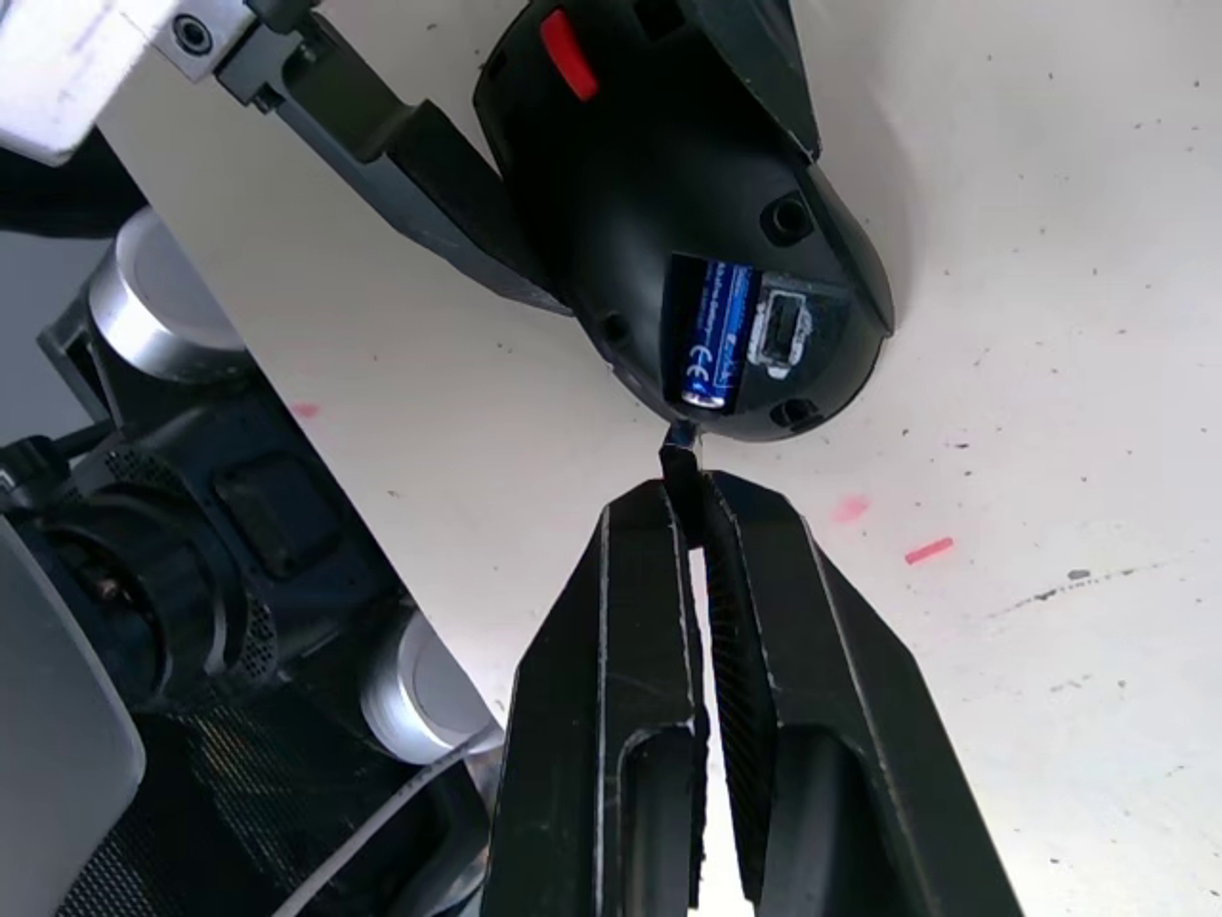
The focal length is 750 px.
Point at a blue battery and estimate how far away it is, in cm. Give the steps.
Location: (715, 354)
Endpoints: (707, 408), (727, 263)
Apparent size = √((727 - 707)² + (408 - 263)²) = 146 px
Real size ≈ 3.2 cm
Distance from the camera = focal length × real size / apparent size = 750 × 3.2 / 146 = 16.4 cm
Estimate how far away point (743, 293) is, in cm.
15.0
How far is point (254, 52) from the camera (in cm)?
12.5
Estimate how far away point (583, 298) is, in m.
0.161
